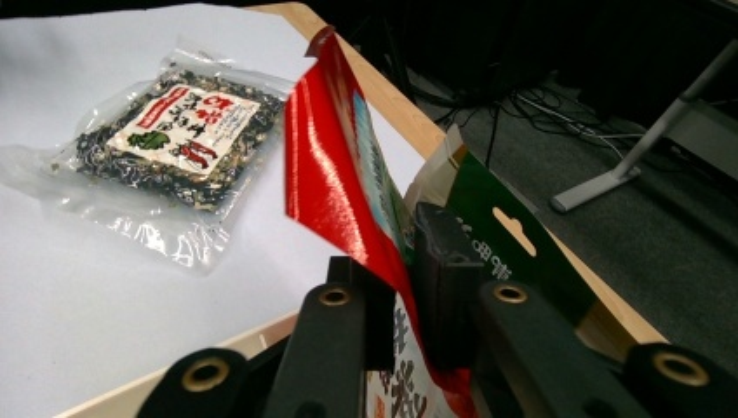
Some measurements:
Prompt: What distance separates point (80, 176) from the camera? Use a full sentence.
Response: The range from the camera to point (80, 176) is 32.0 cm.

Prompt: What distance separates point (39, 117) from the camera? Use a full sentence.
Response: The range from the camera to point (39, 117) is 37.6 cm.

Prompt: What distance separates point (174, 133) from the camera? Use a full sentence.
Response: The range from the camera to point (174, 133) is 36.7 cm.

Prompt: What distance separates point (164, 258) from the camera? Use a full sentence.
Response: The range from the camera to point (164, 258) is 29.8 cm.

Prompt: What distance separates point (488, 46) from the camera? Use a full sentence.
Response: The range from the camera to point (488, 46) is 147.5 cm.

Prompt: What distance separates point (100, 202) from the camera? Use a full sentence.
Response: The range from the camera to point (100, 202) is 31.4 cm.

